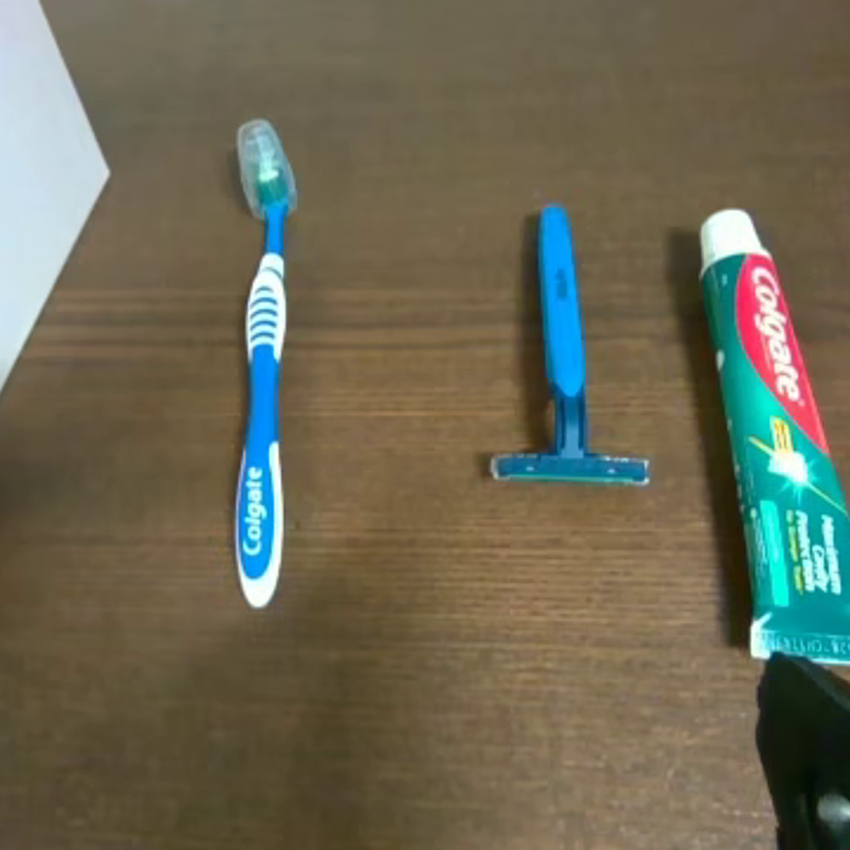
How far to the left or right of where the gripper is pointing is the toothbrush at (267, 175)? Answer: left: 3.3 centimetres
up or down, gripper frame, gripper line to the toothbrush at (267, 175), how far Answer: up: 3.6 centimetres
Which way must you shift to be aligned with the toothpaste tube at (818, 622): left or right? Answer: right
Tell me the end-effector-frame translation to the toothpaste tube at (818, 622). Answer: right: 11.3 centimetres, down: 5.0 centimetres and forward: 7.8 centimetres
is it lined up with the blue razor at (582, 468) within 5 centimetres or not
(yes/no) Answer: no
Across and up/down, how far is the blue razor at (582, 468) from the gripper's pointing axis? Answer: right: 6.4 centimetres and down: 3.0 centimetres
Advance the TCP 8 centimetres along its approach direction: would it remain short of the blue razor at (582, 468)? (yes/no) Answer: yes
